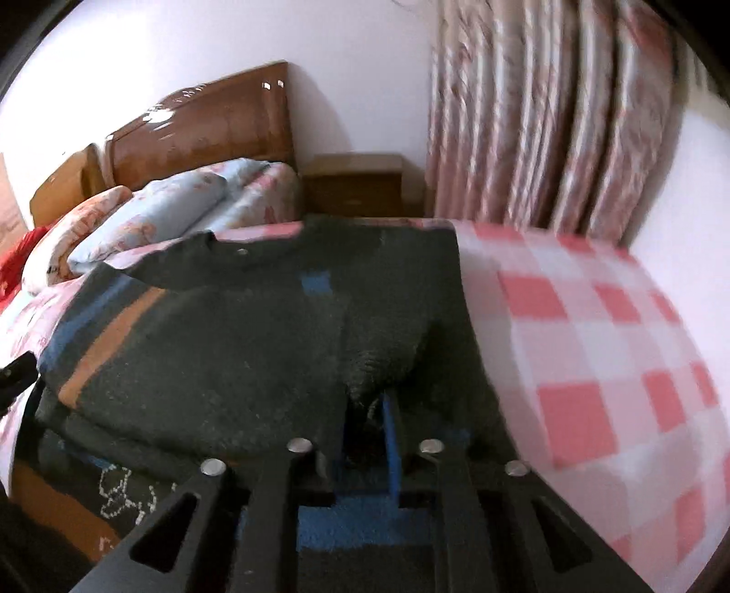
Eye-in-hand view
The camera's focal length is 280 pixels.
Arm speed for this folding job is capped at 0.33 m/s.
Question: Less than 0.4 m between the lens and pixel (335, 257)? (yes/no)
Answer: yes

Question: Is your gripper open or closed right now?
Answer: Open

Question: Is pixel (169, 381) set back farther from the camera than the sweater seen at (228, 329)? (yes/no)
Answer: no

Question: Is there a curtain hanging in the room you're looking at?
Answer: Yes, a curtain hangs by the wall at the back.

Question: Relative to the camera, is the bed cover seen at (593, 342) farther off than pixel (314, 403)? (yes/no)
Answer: yes

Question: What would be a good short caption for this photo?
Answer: Dark striped garment on a bed

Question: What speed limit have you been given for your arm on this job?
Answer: My arm speed is capped at 0.33 m/s.

